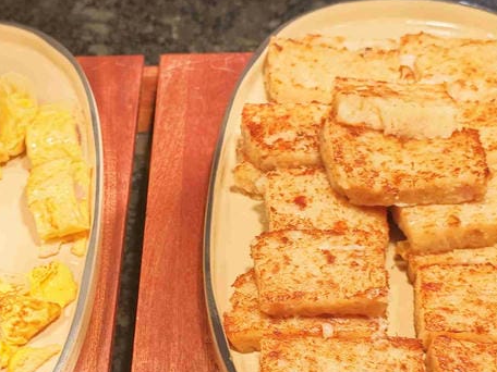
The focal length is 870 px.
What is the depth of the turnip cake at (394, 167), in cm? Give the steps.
Edge pixels: (321, 158), (489, 171)
True size ≈ 8.9 cm
Size in the image = √((489 - 321)² + (171 - 158)²) = 169 px
Depth = focal length · true size / size in the image = 870 · 8.9 / 169 = 45.8 cm
